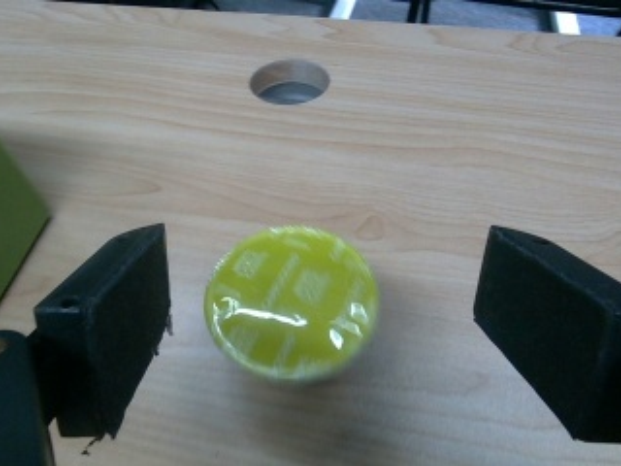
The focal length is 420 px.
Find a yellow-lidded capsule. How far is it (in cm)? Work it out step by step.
Location: (292, 299)
Endpoints: (235, 360), (350, 245)
Size in the image = sqrt((350 - 235)^2 + (360 - 245)^2) = 163 px
Actual size ≈ 4.9 cm
Depth = focal length * actual size / size in the image = 420 * 4.9 / 163 = 12.6 cm
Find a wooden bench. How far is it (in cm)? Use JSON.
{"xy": [491, 146], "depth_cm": 21.7}
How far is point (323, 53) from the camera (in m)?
0.282
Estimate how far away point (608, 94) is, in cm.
23.8
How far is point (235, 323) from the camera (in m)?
0.122
